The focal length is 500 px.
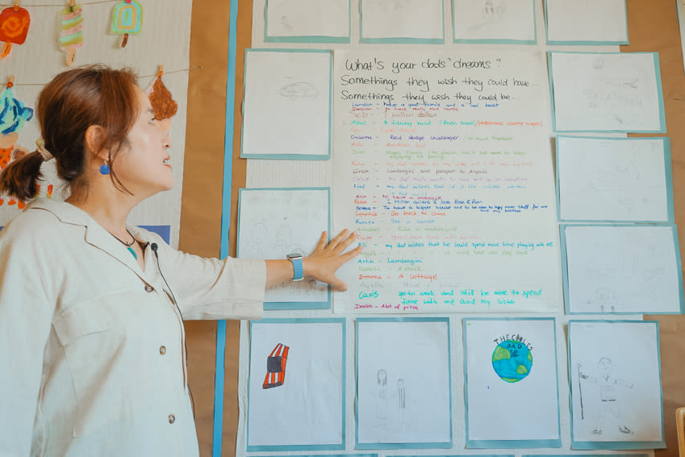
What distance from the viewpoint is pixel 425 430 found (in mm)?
1435

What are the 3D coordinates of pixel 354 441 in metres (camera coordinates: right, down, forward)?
(0.04, 0.61, 1.44)

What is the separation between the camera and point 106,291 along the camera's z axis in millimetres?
1012

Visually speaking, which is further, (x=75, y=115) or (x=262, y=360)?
(x=262, y=360)

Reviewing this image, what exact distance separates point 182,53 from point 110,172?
627 mm

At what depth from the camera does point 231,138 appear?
1.54 m

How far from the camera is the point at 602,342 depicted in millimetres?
1467

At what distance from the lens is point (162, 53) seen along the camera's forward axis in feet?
5.19

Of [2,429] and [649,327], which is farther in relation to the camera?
[649,327]

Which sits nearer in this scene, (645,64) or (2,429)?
(2,429)

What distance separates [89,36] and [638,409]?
6.60 feet

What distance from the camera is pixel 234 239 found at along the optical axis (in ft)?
4.95

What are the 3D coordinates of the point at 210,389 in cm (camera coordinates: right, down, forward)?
(-38, 46, 146)

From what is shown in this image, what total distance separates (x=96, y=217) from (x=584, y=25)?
5.02 ft

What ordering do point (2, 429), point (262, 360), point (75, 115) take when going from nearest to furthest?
point (2, 429), point (75, 115), point (262, 360)

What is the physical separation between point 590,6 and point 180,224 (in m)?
1.47

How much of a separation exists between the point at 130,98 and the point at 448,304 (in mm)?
1004

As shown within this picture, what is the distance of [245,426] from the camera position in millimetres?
1437

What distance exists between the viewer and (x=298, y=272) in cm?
141

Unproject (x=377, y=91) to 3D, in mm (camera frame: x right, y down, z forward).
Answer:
(109, -427, 1559)

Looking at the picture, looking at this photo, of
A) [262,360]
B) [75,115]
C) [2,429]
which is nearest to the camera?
[2,429]

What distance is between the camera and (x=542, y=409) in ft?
4.73

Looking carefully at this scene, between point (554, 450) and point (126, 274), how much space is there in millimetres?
1247
